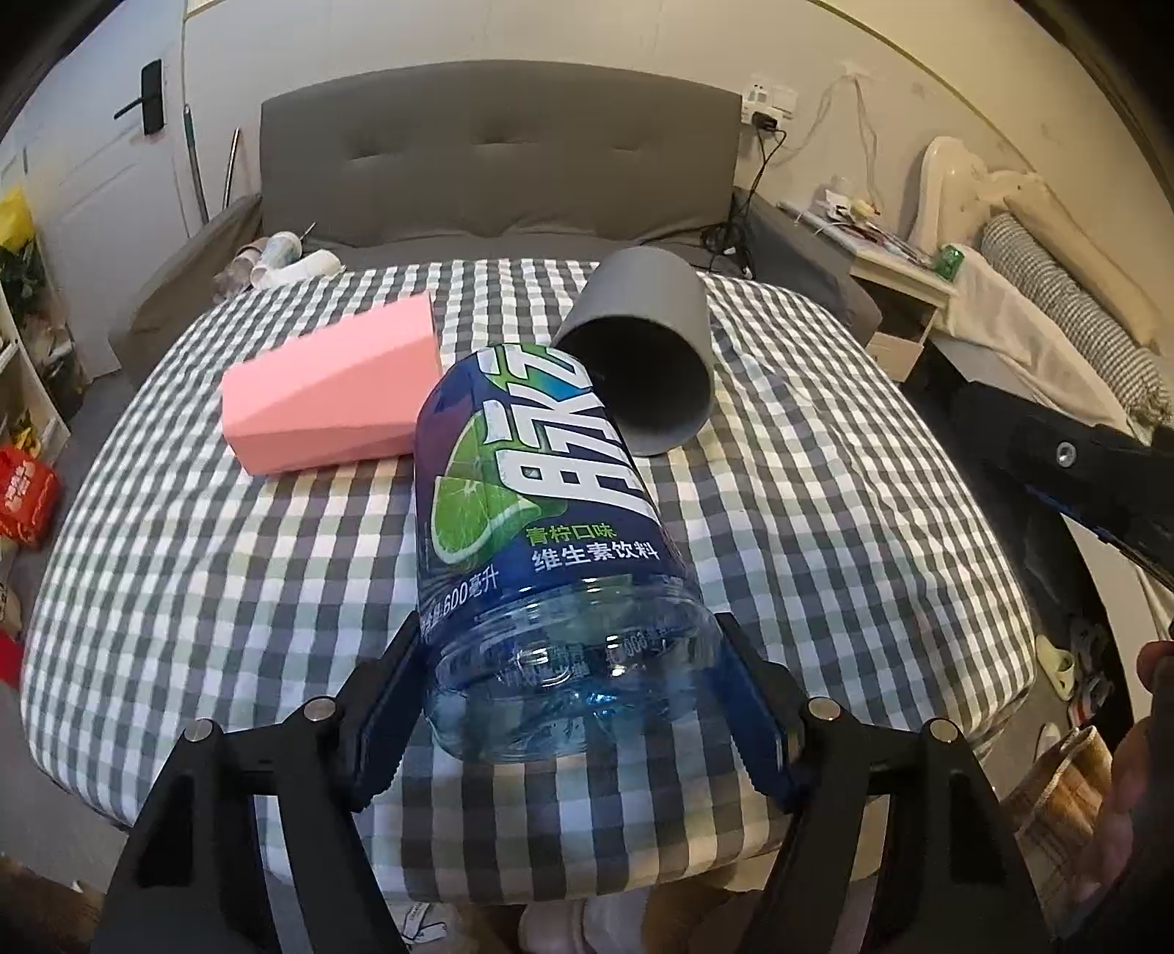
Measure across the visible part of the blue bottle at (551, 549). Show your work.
Real size ~ 5.8 cm
Endpoints: (418, 558), (669, 542)
Apparent size = sqrt((669 - 418)**2 + (558 - 542)**2) = 252 px
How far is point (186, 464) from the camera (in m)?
0.175
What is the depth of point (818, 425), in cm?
22.3
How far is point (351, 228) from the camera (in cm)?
82.0
